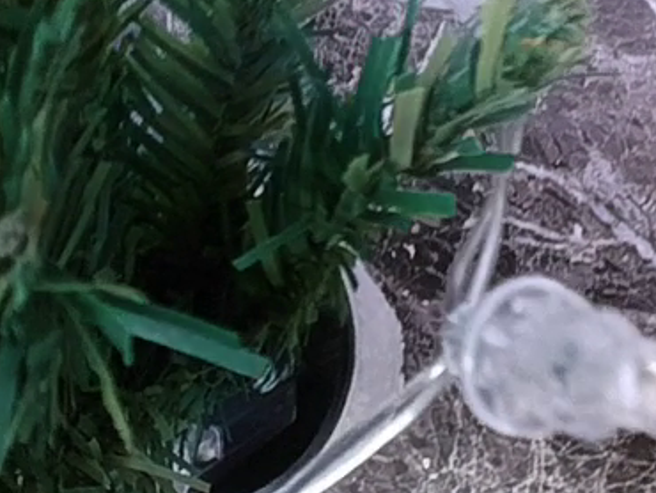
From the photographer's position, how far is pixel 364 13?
0.872ft

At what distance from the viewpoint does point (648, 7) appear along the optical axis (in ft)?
0.688

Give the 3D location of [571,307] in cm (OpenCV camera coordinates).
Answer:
(8.4, 2.1, 19.7)

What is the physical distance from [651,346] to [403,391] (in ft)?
0.294

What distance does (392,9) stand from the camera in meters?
0.259

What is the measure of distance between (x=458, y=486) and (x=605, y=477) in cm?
5.1

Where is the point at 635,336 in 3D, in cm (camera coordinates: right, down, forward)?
(10.4, 3.0, 18.6)

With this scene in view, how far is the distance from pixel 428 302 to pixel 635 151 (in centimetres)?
9.5

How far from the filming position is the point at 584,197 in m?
0.205

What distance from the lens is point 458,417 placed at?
0.205 metres

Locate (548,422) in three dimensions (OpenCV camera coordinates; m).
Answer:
(0.075, 0.059, 0.191)

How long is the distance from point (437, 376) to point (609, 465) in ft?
0.226

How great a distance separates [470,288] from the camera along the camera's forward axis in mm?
215

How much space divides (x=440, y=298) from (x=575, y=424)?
67 mm

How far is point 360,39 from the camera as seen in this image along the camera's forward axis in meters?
0.263

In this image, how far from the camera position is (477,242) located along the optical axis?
21.8 centimetres

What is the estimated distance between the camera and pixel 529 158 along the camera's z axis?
218 millimetres
